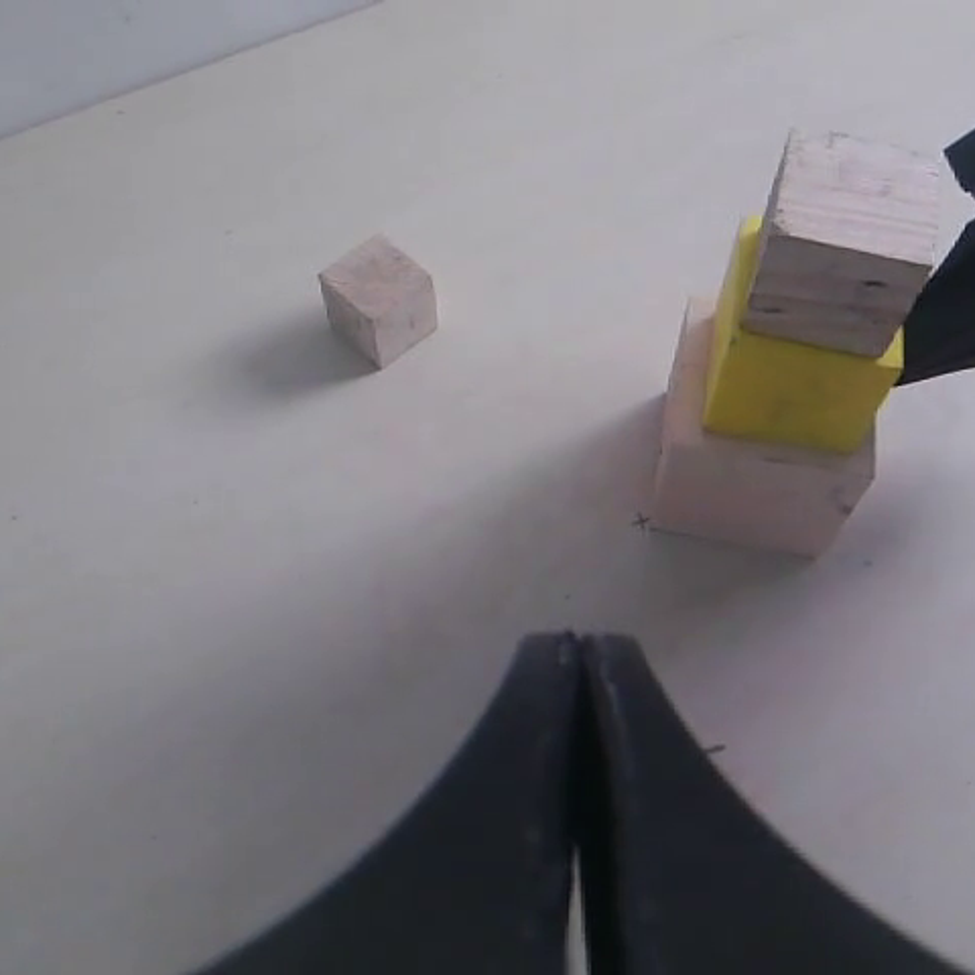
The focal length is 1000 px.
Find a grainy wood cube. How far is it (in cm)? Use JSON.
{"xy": [380, 299], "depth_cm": 46.8}
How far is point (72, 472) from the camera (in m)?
0.459
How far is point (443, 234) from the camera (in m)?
0.544
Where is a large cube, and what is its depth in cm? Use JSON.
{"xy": [746, 492], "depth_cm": 41.7}
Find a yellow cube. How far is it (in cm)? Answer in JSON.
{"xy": [781, 391], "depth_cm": 36.7}
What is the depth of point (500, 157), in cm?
57.5
